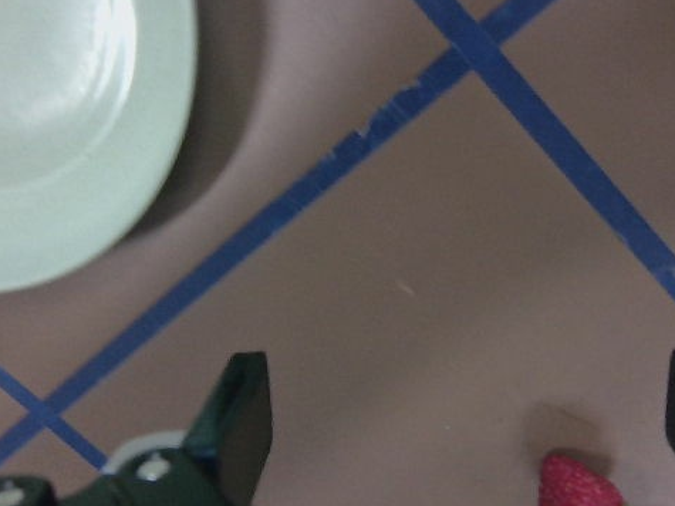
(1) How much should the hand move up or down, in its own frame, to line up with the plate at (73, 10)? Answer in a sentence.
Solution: Jog 0.089 m up.
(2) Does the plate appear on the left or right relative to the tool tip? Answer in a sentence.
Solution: I'm going with left.
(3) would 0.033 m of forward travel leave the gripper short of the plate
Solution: yes
